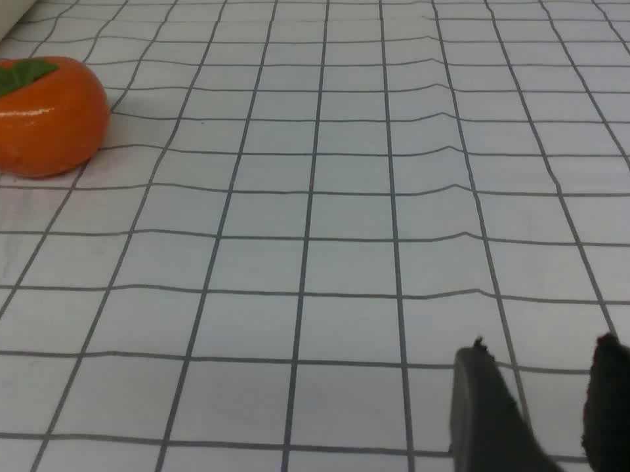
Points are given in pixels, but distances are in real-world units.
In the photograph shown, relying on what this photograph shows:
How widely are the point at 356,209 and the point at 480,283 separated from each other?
0.082 metres

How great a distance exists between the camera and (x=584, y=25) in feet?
1.626

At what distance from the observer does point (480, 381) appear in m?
0.096

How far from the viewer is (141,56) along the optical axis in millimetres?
483

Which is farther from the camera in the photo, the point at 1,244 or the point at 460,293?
the point at 1,244

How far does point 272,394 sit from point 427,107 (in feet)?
0.802

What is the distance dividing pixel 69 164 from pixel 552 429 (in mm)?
291

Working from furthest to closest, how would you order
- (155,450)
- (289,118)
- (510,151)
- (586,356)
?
(289,118) > (510,151) > (586,356) > (155,450)

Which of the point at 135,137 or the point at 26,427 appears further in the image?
the point at 135,137

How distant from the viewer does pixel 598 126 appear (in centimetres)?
38.8

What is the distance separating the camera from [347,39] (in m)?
0.495

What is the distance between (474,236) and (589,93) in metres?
0.178

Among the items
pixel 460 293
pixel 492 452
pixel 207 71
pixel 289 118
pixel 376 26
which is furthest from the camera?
pixel 376 26

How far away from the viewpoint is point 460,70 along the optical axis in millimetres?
450

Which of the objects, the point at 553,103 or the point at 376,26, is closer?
the point at 553,103

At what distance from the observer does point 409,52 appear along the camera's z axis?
18.63 inches

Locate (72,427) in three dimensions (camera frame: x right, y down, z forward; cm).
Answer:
(-9.9, 7.8, 24.2)

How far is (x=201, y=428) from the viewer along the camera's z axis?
0.240 meters

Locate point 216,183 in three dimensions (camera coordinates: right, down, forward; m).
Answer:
(-0.059, -0.032, 0.358)

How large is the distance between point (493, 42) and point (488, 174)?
17.8 centimetres

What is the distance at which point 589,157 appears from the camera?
36.5 centimetres

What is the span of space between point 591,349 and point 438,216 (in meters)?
0.105

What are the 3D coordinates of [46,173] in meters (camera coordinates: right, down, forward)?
(-0.158, -0.037, 0.352)
